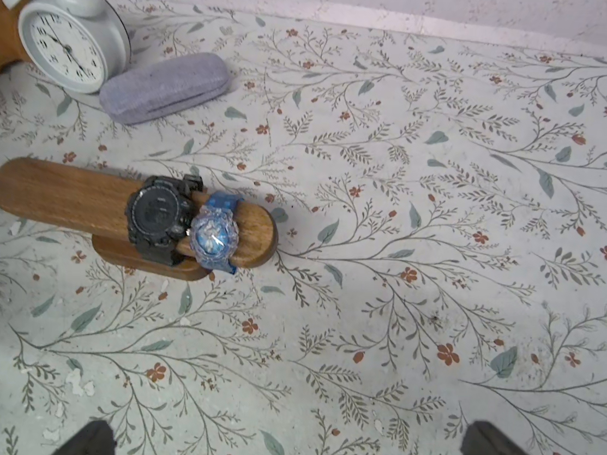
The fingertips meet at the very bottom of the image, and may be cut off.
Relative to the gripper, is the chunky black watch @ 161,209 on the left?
Yep.
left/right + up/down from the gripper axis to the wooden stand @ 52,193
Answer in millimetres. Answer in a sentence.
The sideways and vertical offset from the gripper's axis to the wooden stand @ 52,193 is 208 mm to the left and 23 mm down.
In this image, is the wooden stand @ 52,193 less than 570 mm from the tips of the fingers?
Yep.
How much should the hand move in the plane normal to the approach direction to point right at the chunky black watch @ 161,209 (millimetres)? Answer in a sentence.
The gripper should go 104 mm to the left and 24 mm down.
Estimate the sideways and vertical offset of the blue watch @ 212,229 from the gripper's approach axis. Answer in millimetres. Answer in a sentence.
The alignment correction needed for the blue watch @ 212,229 in the gripper's own frame is 61 mm to the left and 33 mm down.
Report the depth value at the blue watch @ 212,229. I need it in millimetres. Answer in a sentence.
It's 278 mm away.
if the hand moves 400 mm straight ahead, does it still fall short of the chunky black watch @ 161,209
Nope.
